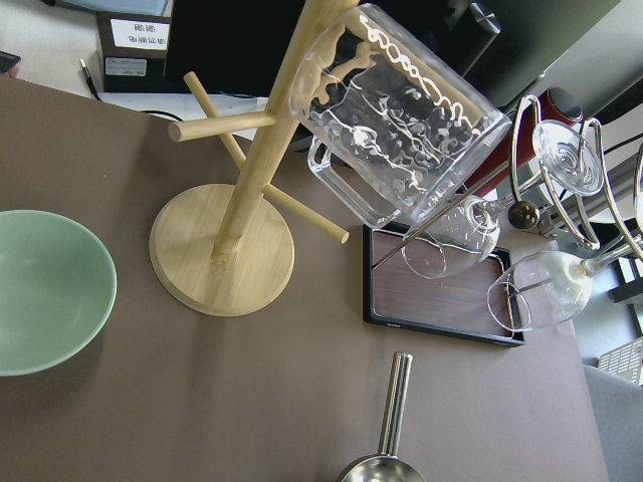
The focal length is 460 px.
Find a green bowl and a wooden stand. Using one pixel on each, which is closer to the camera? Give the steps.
Green bowl: at (56, 268), depth ≈ 40.1 cm
Wooden stand: at (222, 248), depth ≈ 46.5 cm
Comparison: 40.1 < 46.5
Closer: green bowl
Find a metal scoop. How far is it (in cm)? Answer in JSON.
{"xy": [380, 467], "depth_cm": 41.0}
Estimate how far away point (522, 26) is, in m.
0.555
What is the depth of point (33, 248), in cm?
39.3
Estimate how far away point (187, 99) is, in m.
0.693
